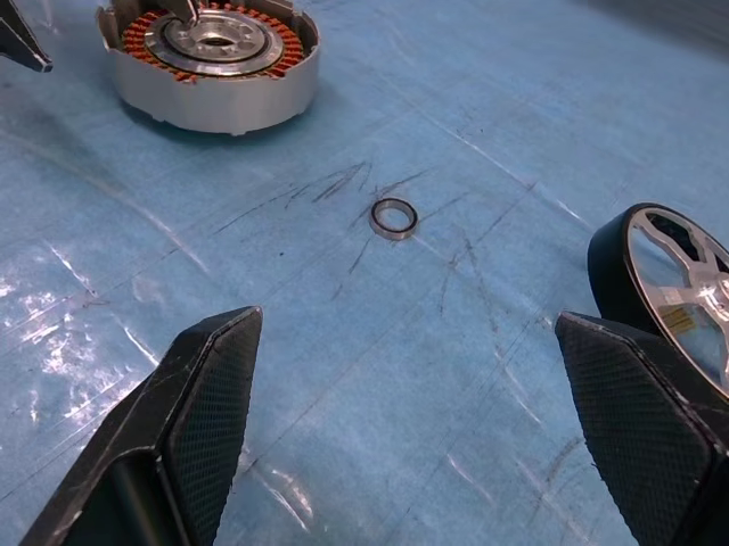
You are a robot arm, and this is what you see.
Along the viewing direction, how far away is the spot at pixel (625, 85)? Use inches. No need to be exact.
12in.
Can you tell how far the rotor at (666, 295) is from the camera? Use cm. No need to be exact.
15cm.
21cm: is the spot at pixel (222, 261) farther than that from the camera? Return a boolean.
False
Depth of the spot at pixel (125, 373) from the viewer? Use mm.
135mm.
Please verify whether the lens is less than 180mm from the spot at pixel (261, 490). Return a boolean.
True
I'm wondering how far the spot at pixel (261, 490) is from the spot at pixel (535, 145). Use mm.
215mm.
